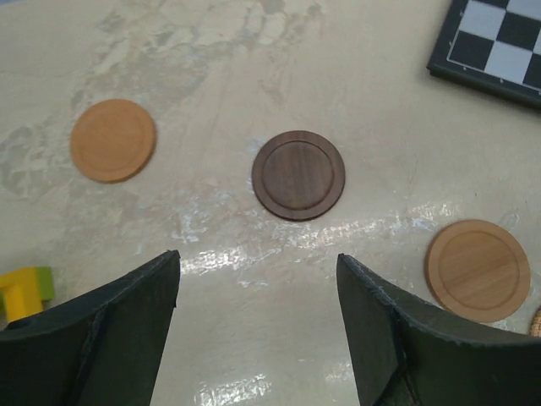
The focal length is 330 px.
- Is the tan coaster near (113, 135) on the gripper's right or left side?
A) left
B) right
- A)
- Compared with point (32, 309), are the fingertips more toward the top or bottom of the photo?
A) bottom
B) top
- B)
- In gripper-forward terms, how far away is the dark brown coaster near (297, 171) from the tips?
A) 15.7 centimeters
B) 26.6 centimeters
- A)
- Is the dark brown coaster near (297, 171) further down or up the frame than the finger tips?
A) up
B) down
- A)
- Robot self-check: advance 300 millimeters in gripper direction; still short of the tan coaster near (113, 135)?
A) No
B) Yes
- A)
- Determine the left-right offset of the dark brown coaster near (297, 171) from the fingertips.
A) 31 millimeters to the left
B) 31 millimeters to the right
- B)
